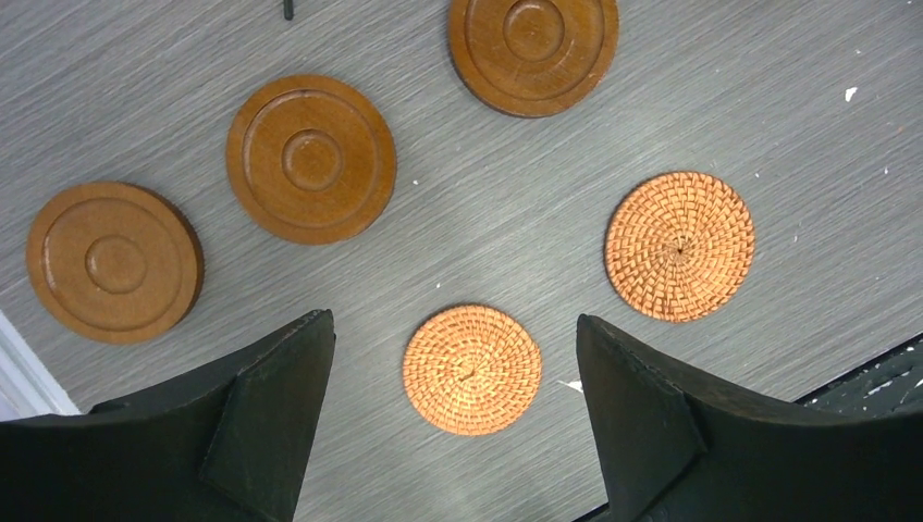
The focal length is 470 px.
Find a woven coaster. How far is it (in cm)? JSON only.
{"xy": [680, 238], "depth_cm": 33.1}
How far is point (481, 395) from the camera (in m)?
0.343
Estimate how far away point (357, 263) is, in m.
0.328
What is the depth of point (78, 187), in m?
0.302
